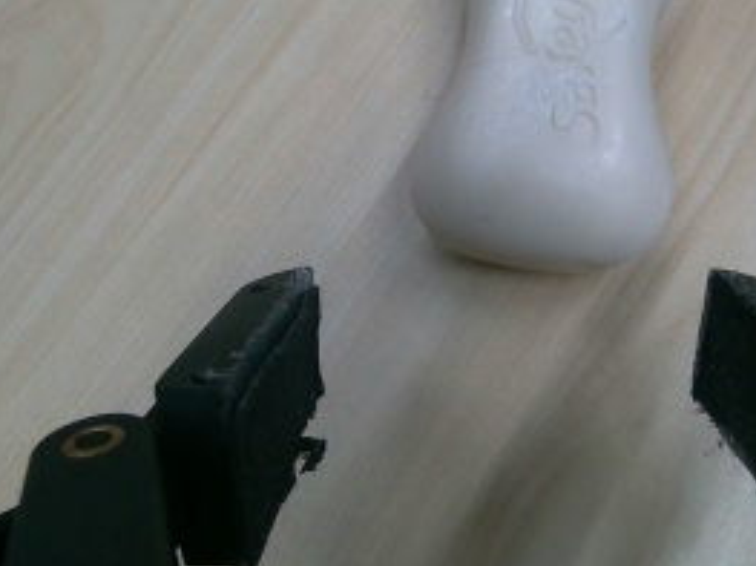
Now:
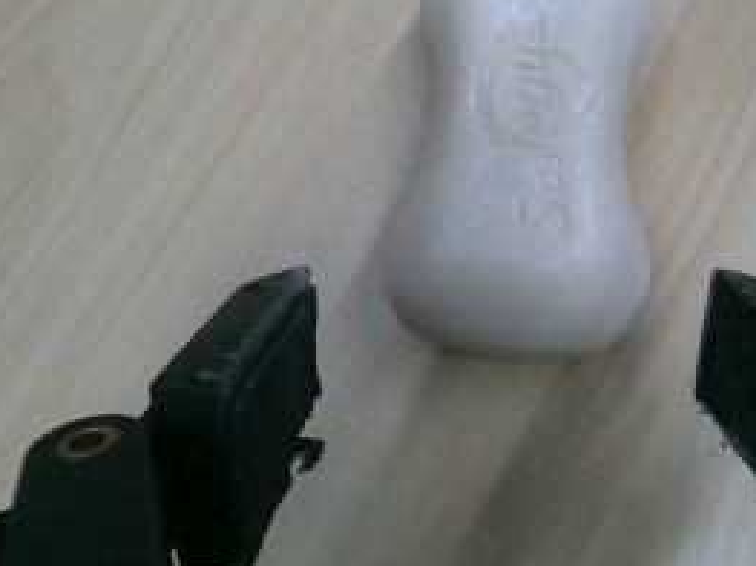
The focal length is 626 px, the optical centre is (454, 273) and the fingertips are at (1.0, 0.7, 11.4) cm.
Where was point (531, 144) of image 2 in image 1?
[563, 57]
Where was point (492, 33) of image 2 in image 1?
out of view
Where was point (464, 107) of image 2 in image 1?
[499, 21]
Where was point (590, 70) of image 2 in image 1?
out of view
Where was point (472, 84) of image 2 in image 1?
[508, 0]
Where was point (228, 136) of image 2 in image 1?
[261, 59]
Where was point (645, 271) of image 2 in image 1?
[669, 188]
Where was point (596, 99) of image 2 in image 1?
[628, 19]
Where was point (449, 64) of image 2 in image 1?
out of view
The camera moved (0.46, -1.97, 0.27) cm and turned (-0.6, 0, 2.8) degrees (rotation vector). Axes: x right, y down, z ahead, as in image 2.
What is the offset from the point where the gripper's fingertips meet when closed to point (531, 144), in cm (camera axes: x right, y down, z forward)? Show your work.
Match in image 1: (563, 57)
Lens distortion: small
Without the rotation = (563, 57) rotated by (0.6, 0, -2.8) degrees = (553, 45)
Shift in y = 45 - 144 = -99 px
Pixels from centre = 45 - 273 = -228 px
Depth = (focal length * move down - pixels from centre * move ahead) / shift = (626 * (-1.97) - (-228) * 0.27) / (-99) = (-1233.22 - (-61.56)) / (-99) = -1171.66 / (-99) = 11.8 cm
Right of the camera = (x - centre x) * depth / focal length = (531 - 454) * 11.8 / 626 = 1.5 cm
Down from the camera = (y - centre y) * depth / focal length = (144 - 273) * 11.8 / 626 = -2.4 cm
From the fingertips = (right, down, depth) - fingertips = (1.5, -2.4, 11.8) - (1.0, 0.7, 11.4) = (0.5, -3.1, 0.4) cm
Between the fingers? no
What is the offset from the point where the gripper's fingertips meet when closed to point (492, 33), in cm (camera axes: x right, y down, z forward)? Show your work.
Match in image 1: out of view, so can't triangulate
Estimated depth: about 12.3 cm
Right of the camera = (x - centre x) * depth / focal length = (492 - 454) * 12.3 / 626 = 0.7 cm
Down from the camera = (y - centre y) * depth / focal length = (33 - 273) * 12.3 / 626 = -4.7 cm
From the fingertips = (right, down, depth) - fingertips = (0.7, -4.7, 12.3) - (1.0, 0.7, 11.4) = (-0.3, -5.4, 0.9) cm
Between the fingers? no
